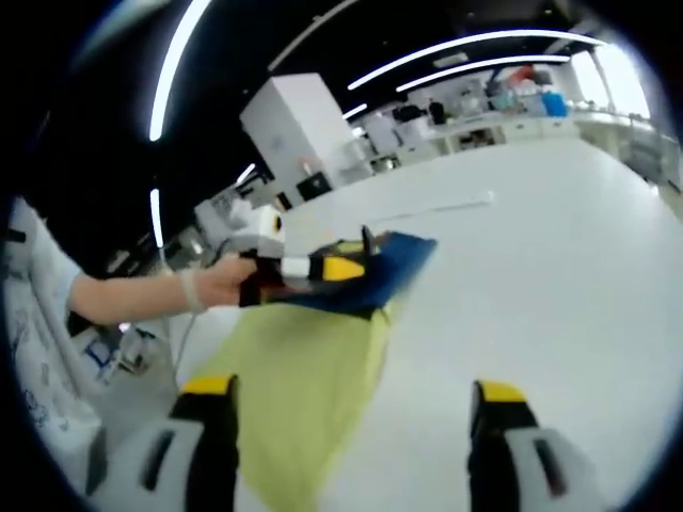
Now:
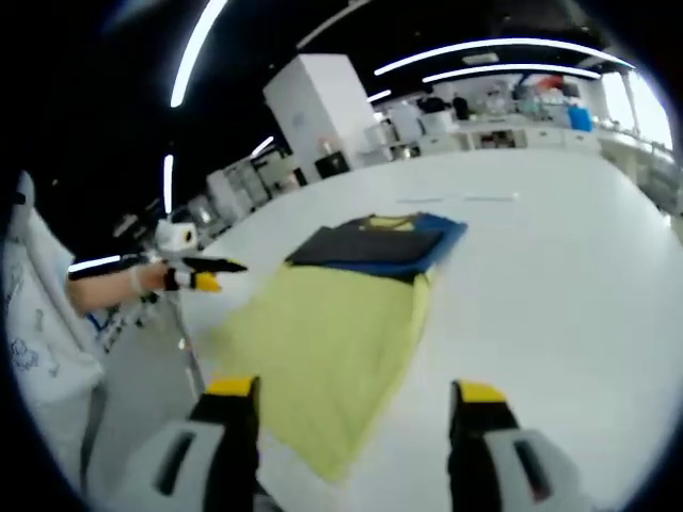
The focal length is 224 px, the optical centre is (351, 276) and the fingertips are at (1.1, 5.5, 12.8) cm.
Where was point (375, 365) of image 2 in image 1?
[333, 406]
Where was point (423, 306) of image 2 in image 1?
[380, 344]
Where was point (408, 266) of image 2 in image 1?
[369, 296]
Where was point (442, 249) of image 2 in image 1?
[408, 271]
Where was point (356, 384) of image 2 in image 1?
[317, 426]
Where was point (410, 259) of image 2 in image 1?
[372, 288]
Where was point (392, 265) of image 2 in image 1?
[353, 297]
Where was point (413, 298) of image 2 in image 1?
[370, 334]
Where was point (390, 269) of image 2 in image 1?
[351, 302]
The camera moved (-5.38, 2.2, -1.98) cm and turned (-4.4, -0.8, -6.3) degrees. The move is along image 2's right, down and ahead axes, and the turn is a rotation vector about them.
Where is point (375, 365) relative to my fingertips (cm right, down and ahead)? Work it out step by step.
Match in image 1: (333, 406)
Lens distortion: too large to triangulate
Estimated depth ~ 20.8 cm
Right of the camera ~ 2.3 cm
Down from the camera ~ 8.7 cm
Offset = (right, down, depth) - fingertips = (2.3, 8.7, 20.8) - (1.1, 5.5, 12.8) = (1.2, 3.2, 8.0) cm
Between the fingers? no
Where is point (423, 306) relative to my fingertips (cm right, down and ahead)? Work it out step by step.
Match in image 1: (380, 344)
Lens distortion: small
With the camera's turn undone = (380, 344) rotated by (4.4, 0.8, 6.3) degrees = (376, 329)
Disparity in x = 376 - 423 = -47 px
Pixels from centre = 376 - 351 = 25 px
Depth = (focal length * move right - pixels from centre * move ahead) / disparity = (224 * (-5.38) - 25 * (-1.98)) / (-47) = (-1205.12 - (-49.5)) / (-47) = -1155.62 / (-47) = 24.6 cm
Right of the camera ~ 8.2 cm
Down from the camera ~ 3.4 cm
Offset = (right, down, depth) - fingertips = (8.2, 3.4, 24.6) - (1.1, 5.5, 12.8) = (7.1, -2.1, 11.8) cm
Between the fingers? no
